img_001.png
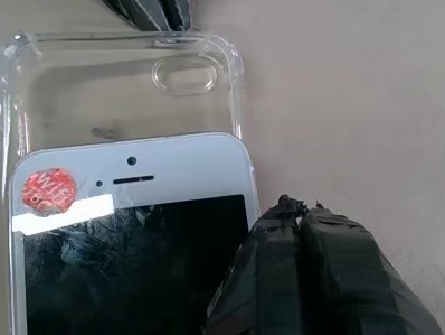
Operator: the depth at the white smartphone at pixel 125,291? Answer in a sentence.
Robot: The white smartphone at pixel 125,291 is at a depth of 3.7 inches.
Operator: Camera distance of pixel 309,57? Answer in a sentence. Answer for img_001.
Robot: The distance between the camera and pixel 309,57 comes out to 4.5 inches.
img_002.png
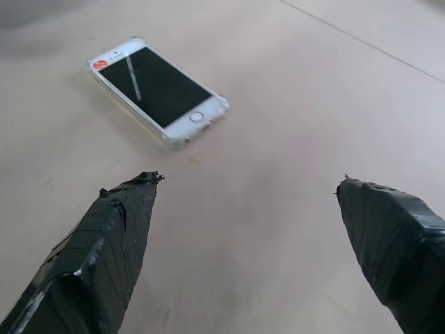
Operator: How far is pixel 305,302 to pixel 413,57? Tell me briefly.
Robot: As the crow flies, pixel 305,302 to pixel 413,57 is 9.4 inches.
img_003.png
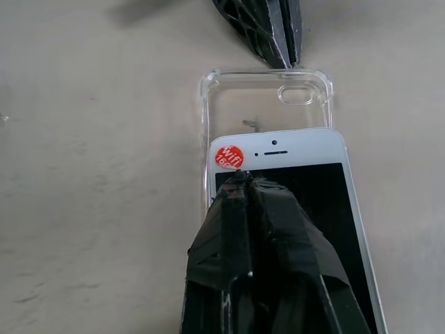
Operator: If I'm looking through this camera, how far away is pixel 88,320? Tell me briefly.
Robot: The depth at pixel 88,320 is 3.8 inches.
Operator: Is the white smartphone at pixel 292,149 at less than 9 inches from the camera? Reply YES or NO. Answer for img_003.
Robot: YES
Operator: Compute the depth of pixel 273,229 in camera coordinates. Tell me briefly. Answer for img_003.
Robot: The z-distance from the camera to pixel 273,229 is 2.4 inches.
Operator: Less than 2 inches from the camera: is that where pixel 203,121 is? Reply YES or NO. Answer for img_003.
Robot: NO
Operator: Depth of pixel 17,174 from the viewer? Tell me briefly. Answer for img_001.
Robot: Looking through the camera, pixel 17,174 is about 3.9 inches away.
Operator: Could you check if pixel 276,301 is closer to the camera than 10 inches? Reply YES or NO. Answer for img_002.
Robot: YES
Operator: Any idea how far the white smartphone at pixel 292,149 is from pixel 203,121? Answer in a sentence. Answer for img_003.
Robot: The distance of the white smartphone at pixel 292,149 from pixel 203,121 is about 1.5 inches.
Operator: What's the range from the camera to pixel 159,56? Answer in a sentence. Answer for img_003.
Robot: The estimated depth of pixel 159,56 from the camera is 4.7 inches.
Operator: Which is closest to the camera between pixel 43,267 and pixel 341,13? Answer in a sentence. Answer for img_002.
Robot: From the camera's viewpoint, the closer of pixel 43,267 and pixel 341,13 is pixel 43,267.
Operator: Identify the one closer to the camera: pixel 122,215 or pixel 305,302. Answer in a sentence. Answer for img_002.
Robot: Comparing how far pixel 122,215 and pixel 305,302 are from the camera, the nearer is pixel 122,215.
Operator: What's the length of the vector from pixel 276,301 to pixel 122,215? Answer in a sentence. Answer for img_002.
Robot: A string stretched from pixel 276,301 to pixel 122,215 would measure 3.7 inches.
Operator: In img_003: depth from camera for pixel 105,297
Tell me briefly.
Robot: Measured from the camera, pixel 105,297 is 3.9 inches away.
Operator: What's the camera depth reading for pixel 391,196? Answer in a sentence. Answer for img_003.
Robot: The distance between the camera and pixel 391,196 comes out to 4.3 inches.
